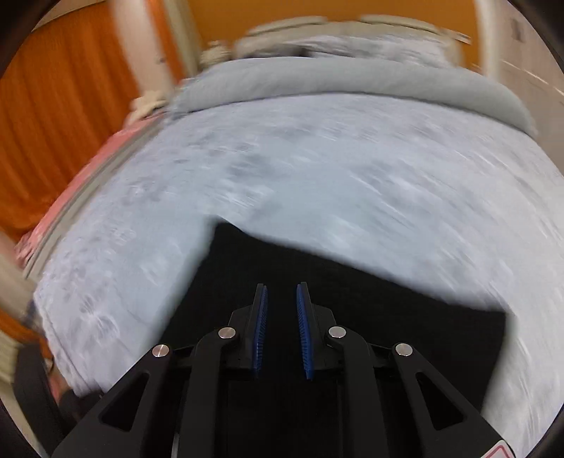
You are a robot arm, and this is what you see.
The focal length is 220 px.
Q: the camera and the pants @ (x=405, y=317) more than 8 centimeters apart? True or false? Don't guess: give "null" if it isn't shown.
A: True
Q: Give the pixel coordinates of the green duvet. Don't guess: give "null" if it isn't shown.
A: null
